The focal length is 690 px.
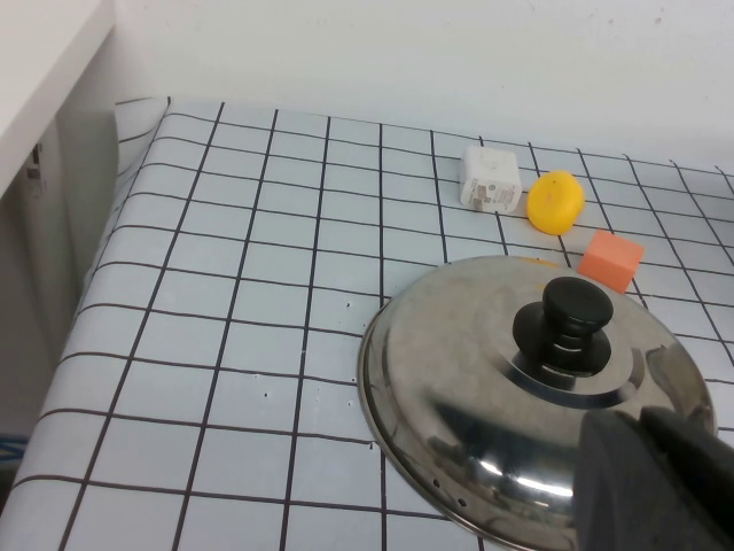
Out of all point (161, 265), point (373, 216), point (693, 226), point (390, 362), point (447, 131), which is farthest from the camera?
point (447, 131)

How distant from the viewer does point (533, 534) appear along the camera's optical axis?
13.26 inches

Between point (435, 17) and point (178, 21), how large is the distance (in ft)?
0.737

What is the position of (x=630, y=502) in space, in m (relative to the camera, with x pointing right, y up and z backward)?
(0.031, -0.025, -0.081)

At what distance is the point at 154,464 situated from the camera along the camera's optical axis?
340mm

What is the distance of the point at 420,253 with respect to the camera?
511 millimetres

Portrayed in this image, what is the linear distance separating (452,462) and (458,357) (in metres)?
0.058

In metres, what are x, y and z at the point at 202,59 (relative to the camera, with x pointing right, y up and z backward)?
(-0.145, 0.205, -0.631)

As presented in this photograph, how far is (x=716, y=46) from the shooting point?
63.7cm

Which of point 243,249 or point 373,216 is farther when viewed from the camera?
point 373,216

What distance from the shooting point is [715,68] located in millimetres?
650

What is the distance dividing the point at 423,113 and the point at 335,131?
0.093 m

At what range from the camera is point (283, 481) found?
1.129 ft

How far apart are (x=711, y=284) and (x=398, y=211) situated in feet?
0.823

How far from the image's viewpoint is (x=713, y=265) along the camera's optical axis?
0.567 meters

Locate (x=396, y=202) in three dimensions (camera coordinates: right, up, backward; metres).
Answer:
(0.027, 0.067, -0.557)

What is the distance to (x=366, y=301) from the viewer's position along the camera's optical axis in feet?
1.505

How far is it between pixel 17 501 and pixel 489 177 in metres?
0.401

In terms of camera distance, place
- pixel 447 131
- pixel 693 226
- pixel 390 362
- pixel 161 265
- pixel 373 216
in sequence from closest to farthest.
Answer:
pixel 390 362 < pixel 161 265 < pixel 373 216 < pixel 693 226 < pixel 447 131

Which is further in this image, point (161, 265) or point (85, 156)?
point (85, 156)

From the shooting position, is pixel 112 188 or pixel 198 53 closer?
pixel 198 53

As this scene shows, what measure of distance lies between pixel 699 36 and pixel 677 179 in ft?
0.427

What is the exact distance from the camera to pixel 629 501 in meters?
0.081
